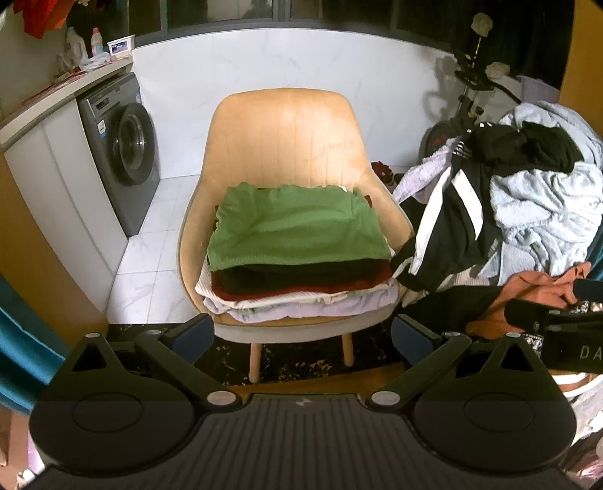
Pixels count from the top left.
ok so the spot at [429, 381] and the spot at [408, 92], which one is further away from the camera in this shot the spot at [408, 92]
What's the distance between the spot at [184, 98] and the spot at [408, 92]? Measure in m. around 1.29 metres
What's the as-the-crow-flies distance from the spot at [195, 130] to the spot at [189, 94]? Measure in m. around 0.23 metres
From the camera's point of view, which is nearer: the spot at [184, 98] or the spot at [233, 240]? the spot at [233, 240]
